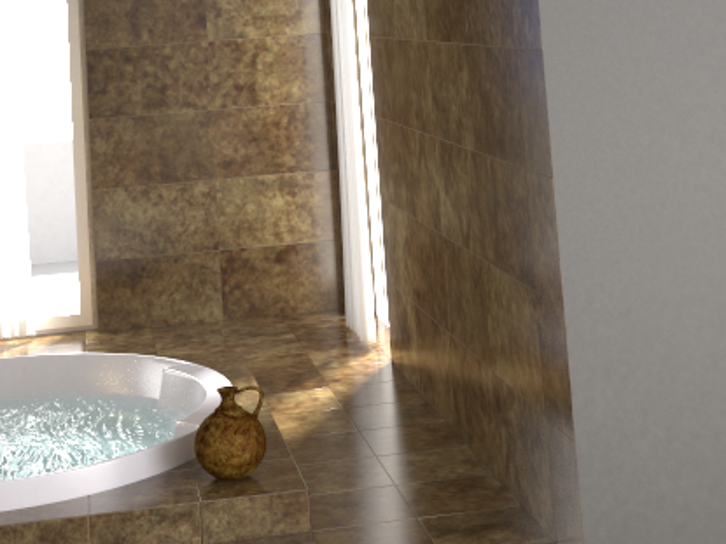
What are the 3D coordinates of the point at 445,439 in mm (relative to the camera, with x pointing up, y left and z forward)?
(-574, -294, 5926)

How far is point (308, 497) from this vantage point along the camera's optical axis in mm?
5060

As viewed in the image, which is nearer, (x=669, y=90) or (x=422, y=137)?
(x=669, y=90)

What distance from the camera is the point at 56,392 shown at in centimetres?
661

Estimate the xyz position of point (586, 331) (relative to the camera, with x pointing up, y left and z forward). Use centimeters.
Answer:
(-15, -62, 449)

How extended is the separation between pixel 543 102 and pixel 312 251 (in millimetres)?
3920

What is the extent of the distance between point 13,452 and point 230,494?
3.71 feet

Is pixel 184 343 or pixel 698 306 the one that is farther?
pixel 184 343

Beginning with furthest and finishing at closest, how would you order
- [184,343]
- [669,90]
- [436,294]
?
[184,343] → [436,294] → [669,90]

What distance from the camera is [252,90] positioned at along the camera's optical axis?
803 centimetres

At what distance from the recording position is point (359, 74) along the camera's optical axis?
7915mm

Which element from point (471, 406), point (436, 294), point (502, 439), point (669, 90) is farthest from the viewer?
point (436, 294)

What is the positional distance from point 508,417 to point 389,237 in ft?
5.92

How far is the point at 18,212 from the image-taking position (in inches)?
309

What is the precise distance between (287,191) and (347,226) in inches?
25.3

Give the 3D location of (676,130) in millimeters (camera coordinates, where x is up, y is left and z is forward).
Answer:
(398, -900, 4452)

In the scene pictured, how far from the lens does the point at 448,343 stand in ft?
19.5

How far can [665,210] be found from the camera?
14.7ft

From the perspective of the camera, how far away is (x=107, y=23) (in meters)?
7.83

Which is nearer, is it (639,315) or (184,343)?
(639,315)

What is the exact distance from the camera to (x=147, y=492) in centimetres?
512

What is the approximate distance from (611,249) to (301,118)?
384 cm

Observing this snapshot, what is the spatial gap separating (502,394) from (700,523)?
0.84 m
